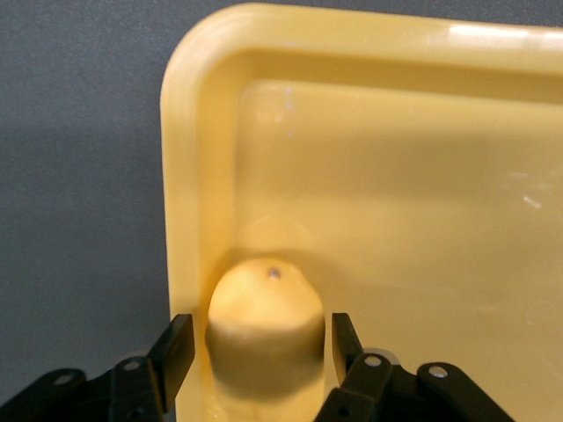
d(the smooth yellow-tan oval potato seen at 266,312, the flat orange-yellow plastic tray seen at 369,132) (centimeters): 9
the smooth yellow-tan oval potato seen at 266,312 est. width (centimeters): 5
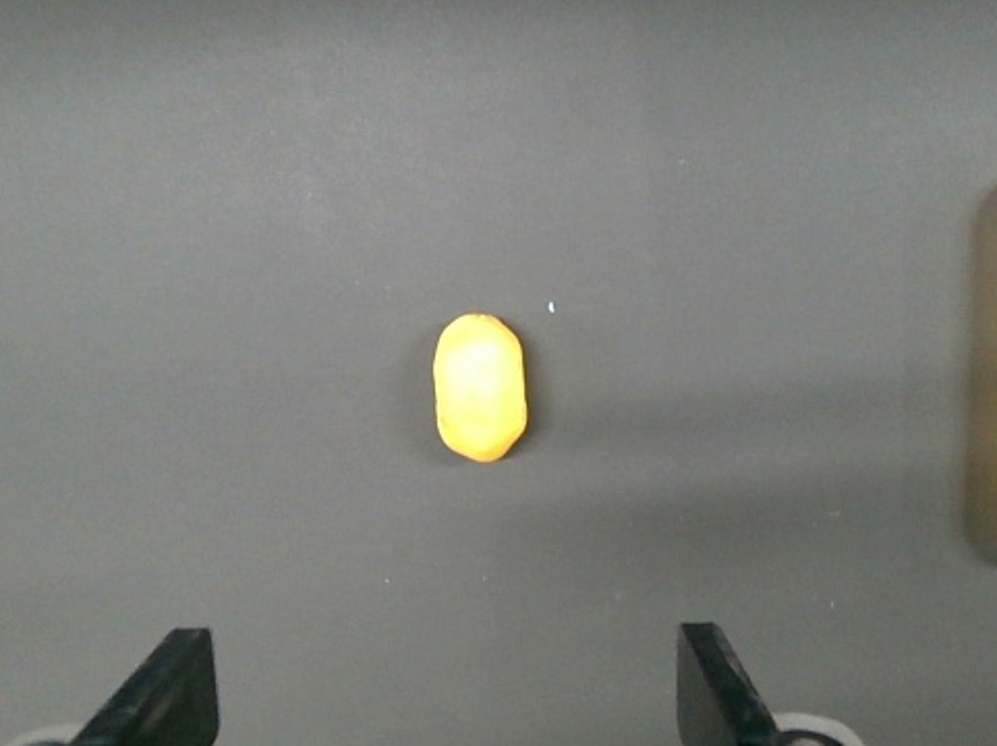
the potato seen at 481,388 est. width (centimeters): 6
